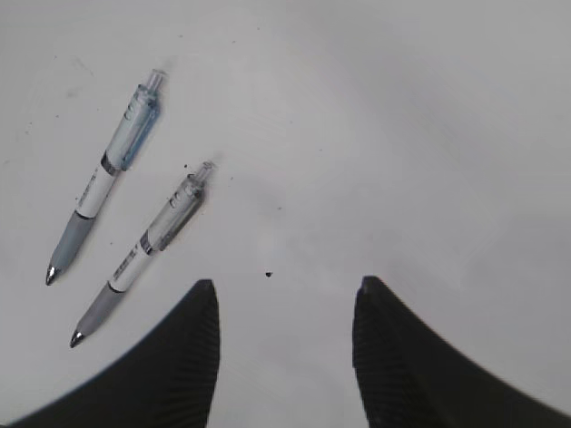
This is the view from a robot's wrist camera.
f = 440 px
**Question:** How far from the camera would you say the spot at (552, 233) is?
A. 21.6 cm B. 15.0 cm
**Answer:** A

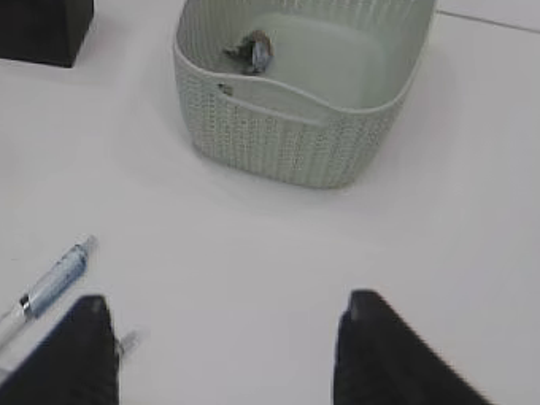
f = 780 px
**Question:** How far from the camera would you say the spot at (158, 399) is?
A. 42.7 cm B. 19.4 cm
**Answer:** A

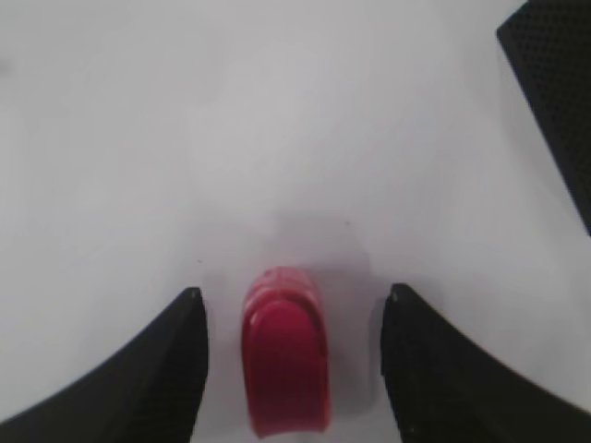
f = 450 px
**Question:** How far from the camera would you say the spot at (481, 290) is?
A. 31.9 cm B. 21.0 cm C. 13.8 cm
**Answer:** C

